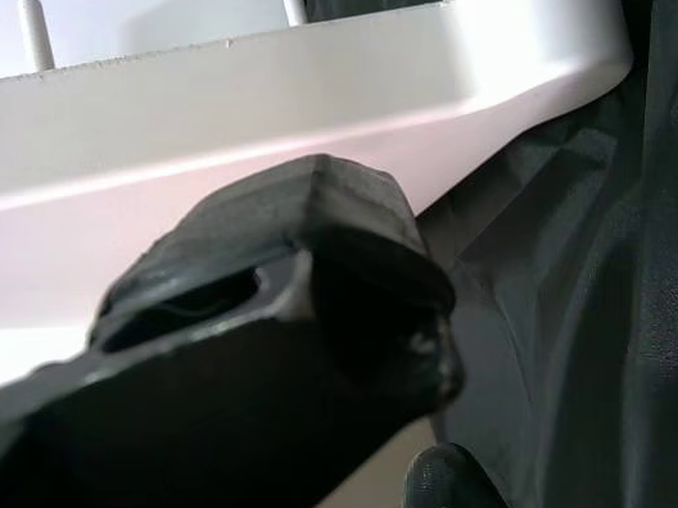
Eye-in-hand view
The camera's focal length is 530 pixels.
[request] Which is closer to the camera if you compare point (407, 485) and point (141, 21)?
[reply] point (407, 485)
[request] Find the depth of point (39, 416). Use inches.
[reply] 2.0
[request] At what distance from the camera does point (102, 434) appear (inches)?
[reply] 2.2
